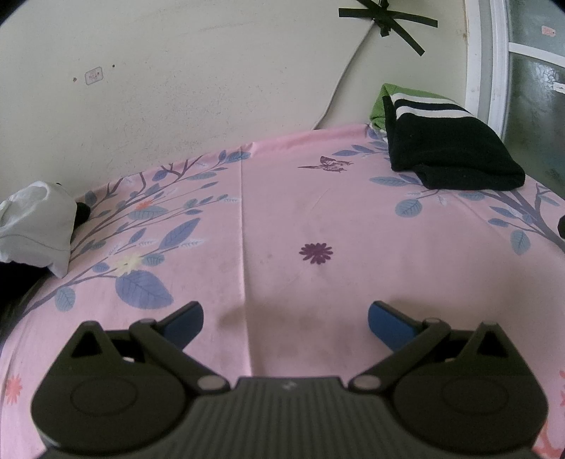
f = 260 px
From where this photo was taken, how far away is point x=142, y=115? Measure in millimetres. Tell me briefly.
354mm from the camera.
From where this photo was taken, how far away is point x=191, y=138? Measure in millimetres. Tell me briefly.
405mm from the camera.
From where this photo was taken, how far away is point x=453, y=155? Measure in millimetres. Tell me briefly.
287mm from the camera.
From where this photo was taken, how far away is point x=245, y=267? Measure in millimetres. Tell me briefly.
206mm from the camera.
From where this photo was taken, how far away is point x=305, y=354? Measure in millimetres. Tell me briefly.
143mm from the camera.
